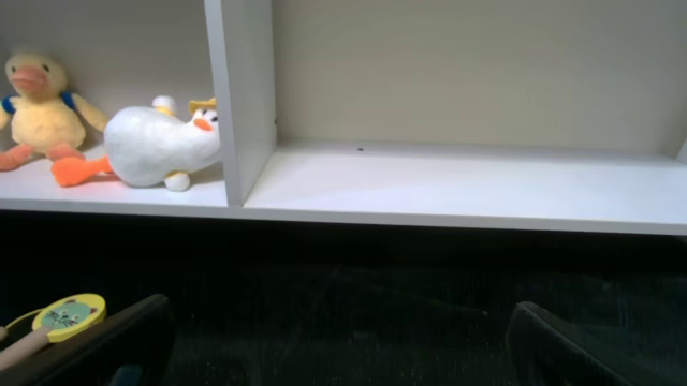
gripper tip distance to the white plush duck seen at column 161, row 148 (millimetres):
287
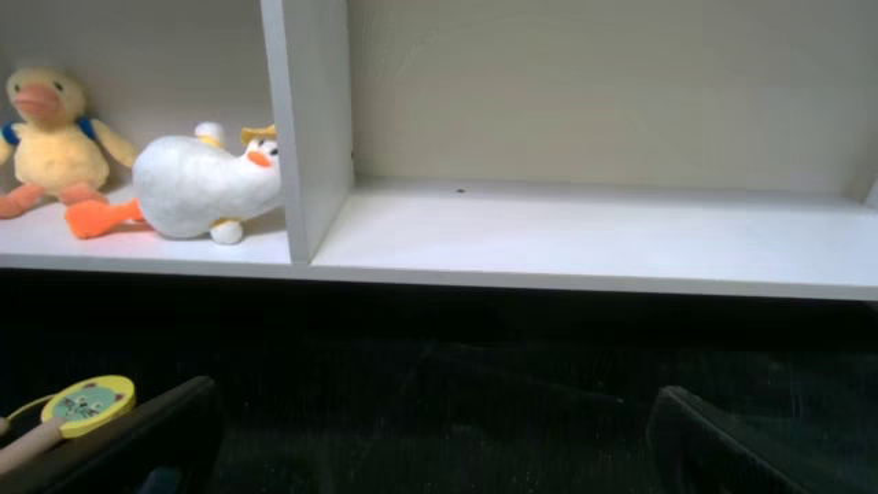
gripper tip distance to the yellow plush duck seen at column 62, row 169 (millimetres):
436
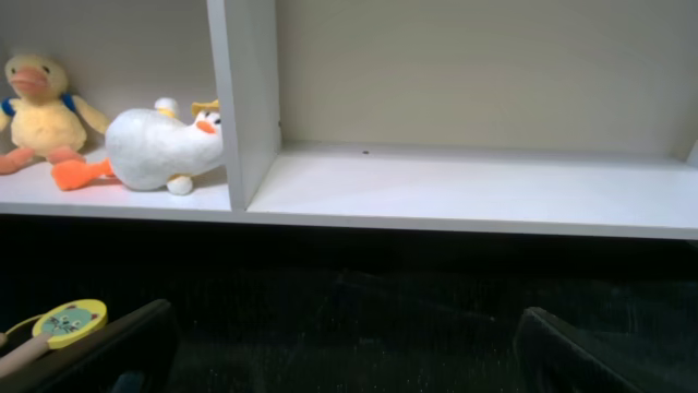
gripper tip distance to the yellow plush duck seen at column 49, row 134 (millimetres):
436
